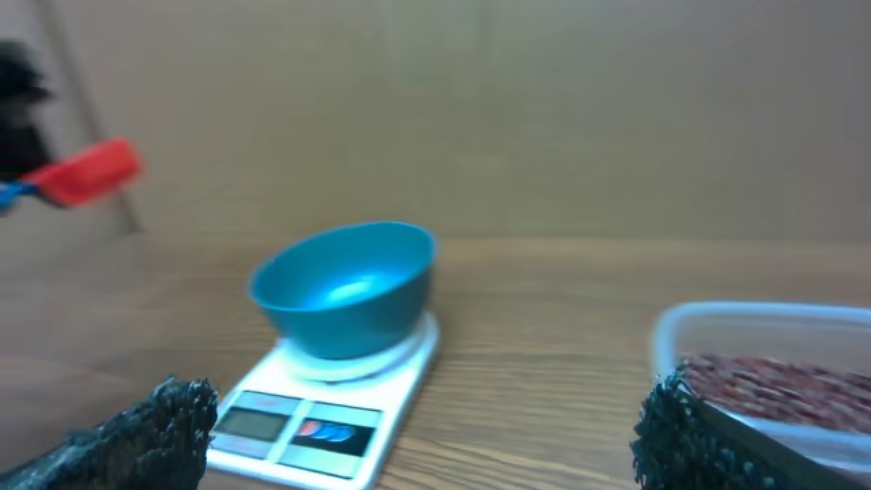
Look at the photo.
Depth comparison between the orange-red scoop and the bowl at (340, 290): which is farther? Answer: The bowl.
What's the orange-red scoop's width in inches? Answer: Roughly 1.2 inches.
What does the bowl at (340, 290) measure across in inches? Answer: Roughly 5.4 inches.
